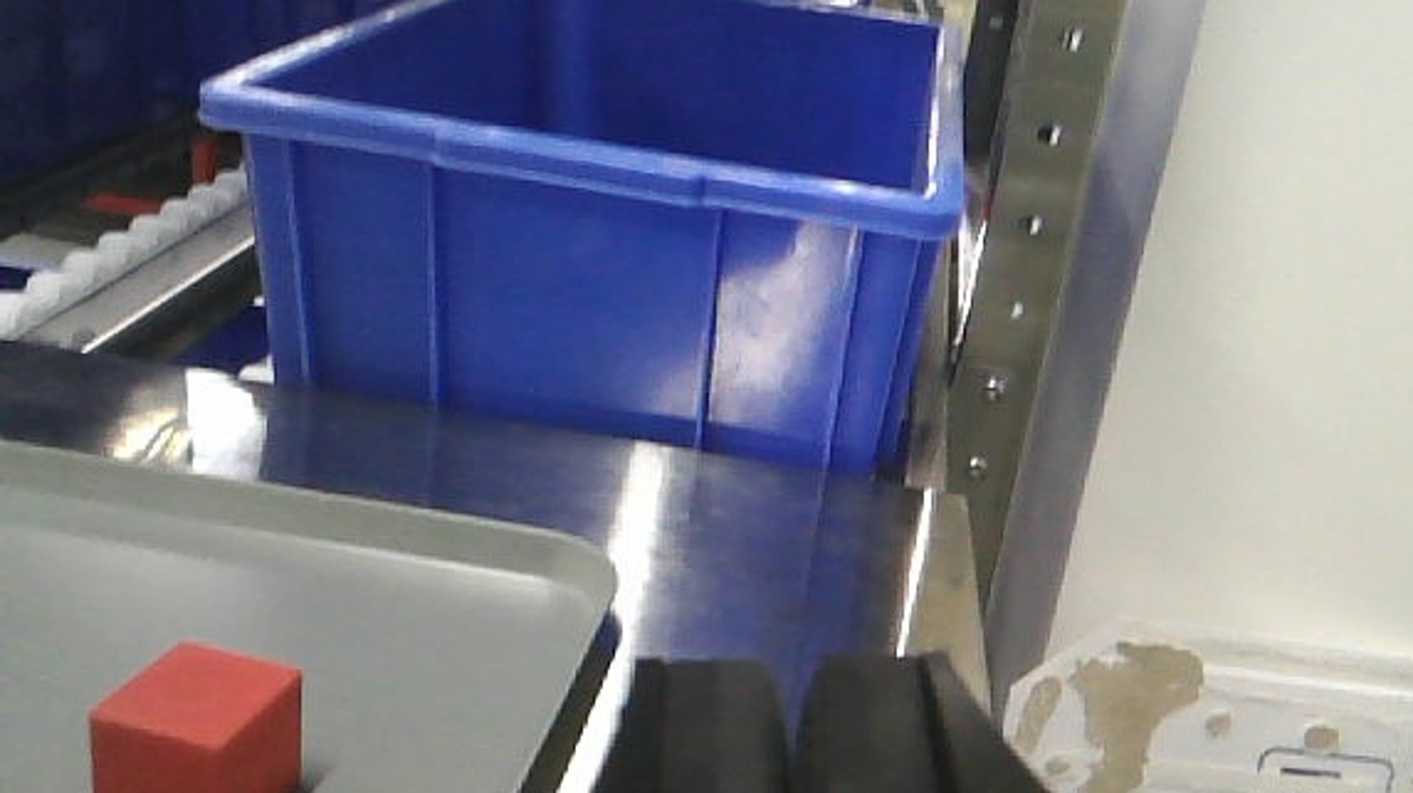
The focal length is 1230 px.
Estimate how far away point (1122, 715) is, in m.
0.835
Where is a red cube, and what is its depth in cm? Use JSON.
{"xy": [193, 742], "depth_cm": 28.6}
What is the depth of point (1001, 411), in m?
0.698
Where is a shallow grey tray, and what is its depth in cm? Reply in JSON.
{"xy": [436, 631], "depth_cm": 40.7}
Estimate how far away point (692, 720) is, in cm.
10.5
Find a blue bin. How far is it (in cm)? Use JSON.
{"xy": [579, 198], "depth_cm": 54.9}
